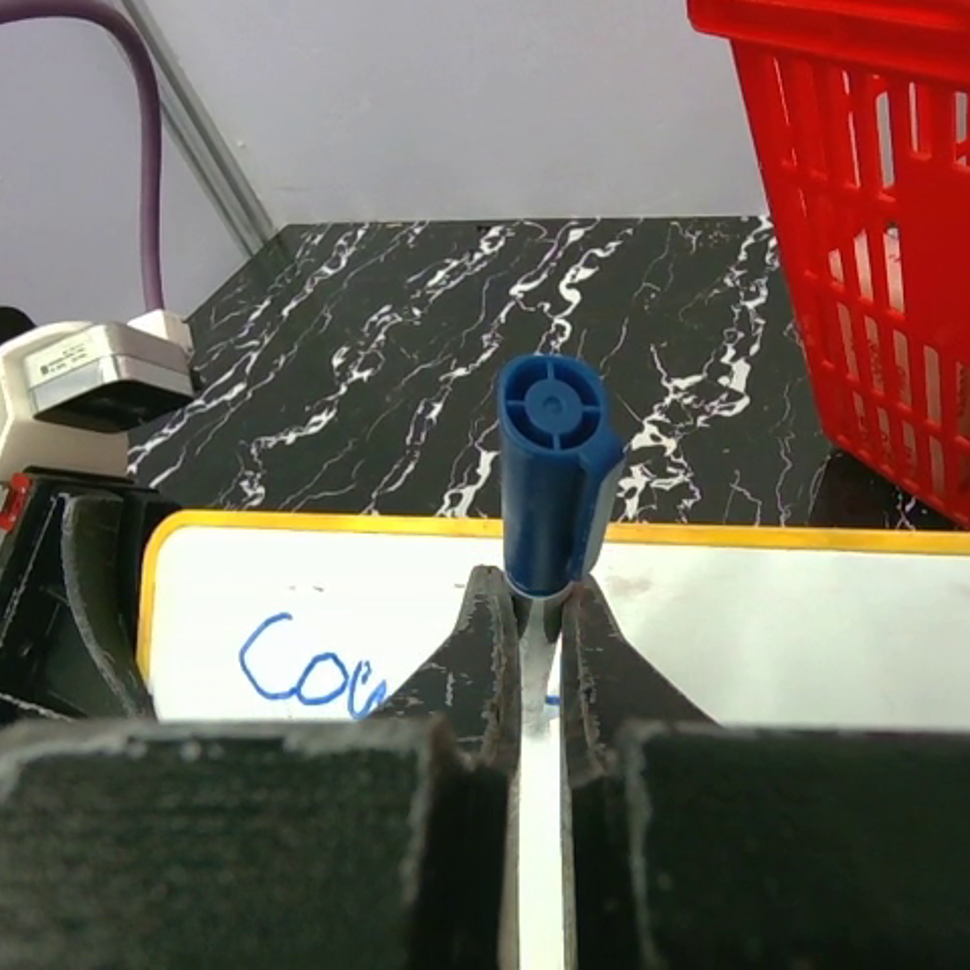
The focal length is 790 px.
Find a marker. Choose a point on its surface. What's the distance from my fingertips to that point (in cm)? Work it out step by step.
Where the fingertips would meet: at (546, 597), depth: about 14.9 cm
Marker: at (552, 486), depth: about 8.8 cm
Ahead = object depth - fingertip depth = 8.8 - 14.9 = -6.1 cm
Right of the fingertips: about 0.1 cm
Down from the fingertips: about -2.0 cm
Distance = sqrt(ahead^2 + right^2 + down^2) = sqrt((-6.1)^2 + 0.1^2 + (-2.0)^2) = 6.4 cm
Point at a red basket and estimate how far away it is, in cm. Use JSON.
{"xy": [952, 304], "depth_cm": 27.1}
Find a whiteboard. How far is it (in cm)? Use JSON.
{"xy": [811, 627], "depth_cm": 20.4}
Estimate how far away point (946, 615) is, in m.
0.193
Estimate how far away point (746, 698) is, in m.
0.206
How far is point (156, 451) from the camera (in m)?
0.594
